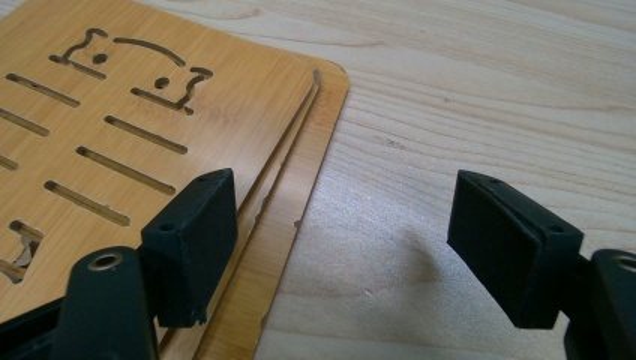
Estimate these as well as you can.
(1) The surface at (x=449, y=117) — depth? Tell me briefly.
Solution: 0.139 m, roughly.
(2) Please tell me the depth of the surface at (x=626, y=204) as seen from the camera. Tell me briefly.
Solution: Maybe 0.123 m.
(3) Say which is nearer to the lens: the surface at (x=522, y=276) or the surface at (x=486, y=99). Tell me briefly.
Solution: The nearer one is the surface at (x=522, y=276).
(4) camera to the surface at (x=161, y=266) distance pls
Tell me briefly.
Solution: I'd estimate 0.066 m.
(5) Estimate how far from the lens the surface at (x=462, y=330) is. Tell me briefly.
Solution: It's about 0.103 m away.
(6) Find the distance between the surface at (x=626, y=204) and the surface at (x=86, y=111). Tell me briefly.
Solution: They're about 0.212 m apart.
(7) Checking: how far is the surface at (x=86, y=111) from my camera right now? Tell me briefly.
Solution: Looks like 0.129 m.
